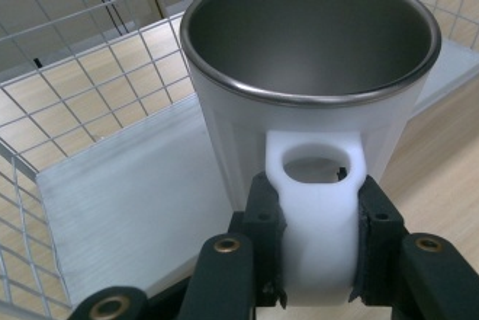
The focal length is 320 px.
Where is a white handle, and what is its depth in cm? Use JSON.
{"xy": [320, 205], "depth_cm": 7.6}
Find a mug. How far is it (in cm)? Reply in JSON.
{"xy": [285, 108], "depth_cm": 8.1}
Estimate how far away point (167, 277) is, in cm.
19.6
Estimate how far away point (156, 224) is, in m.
0.219
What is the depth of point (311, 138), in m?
0.087
